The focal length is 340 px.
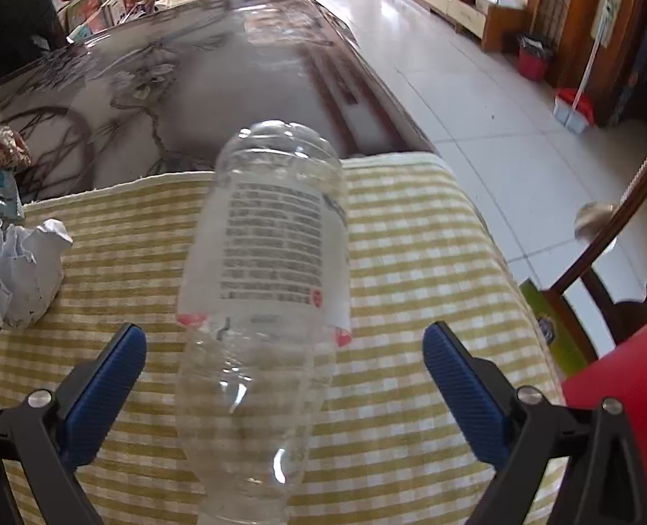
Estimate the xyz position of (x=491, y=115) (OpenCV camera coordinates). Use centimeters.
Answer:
(85.9, -70.1, 145.2)

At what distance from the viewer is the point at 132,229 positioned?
0.179 metres

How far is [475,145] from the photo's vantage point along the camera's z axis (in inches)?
52.55

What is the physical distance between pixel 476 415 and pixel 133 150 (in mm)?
261

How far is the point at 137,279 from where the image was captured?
0.163 metres

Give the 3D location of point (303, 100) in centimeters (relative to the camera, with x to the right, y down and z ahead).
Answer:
(-1.4, -12.5, 24.3)

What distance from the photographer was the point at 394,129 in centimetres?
22.6

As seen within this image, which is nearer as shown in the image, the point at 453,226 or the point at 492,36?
the point at 453,226

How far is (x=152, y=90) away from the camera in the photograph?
0.865ft

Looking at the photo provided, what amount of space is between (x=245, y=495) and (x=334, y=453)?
4.0 cm

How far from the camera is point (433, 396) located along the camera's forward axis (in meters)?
0.135

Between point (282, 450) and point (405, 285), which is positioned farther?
point (405, 285)

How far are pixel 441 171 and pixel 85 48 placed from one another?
0.551 meters

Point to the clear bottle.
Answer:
[265, 325]

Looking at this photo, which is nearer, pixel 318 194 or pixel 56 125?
pixel 318 194

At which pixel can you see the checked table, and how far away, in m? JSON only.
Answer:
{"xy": [399, 464], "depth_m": 0.121}

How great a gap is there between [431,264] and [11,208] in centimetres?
29.2

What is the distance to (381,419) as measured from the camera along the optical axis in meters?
0.131

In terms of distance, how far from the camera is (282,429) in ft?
0.421
